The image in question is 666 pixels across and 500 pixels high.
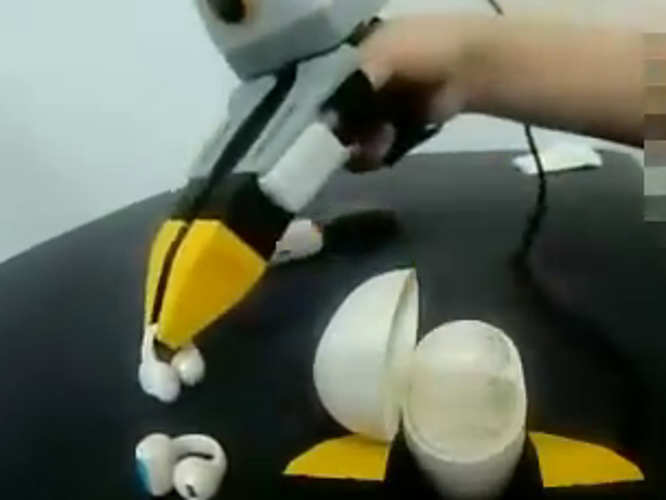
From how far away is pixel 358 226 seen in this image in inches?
14.31

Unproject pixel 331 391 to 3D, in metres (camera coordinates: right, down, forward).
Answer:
(-0.001, 0.030, 0.098)

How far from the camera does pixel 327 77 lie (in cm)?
16.8

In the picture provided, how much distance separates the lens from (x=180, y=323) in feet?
0.509

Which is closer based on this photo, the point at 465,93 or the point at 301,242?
the point at 465,93

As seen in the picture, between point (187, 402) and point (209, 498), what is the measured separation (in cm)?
5.9

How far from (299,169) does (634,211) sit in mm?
264

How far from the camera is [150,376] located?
6.26 inches

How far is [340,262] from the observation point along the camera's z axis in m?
0.296

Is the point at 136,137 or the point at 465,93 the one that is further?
the point at 136,137

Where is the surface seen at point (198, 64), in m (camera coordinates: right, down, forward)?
(-0.248, -0.305, 0.733)

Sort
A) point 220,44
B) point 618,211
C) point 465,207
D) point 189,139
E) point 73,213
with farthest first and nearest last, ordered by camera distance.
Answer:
1. point 189,139
2. point 73,213
3. point 465,207
4. point 618,211
5. point 220,44

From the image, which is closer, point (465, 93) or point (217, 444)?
point (217, 444)

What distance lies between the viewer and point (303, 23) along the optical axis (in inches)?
6.45

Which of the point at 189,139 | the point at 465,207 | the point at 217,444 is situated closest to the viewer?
the point at 217,444

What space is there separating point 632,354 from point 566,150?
478 millimetres

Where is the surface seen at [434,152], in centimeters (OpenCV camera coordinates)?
(15.5, -15.1, 69.2)

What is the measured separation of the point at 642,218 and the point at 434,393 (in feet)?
0.885

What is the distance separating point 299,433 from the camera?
5.80 inches

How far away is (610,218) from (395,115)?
0.186m

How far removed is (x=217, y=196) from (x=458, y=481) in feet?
0.408

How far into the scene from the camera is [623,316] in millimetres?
168

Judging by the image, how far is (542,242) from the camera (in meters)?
0.266
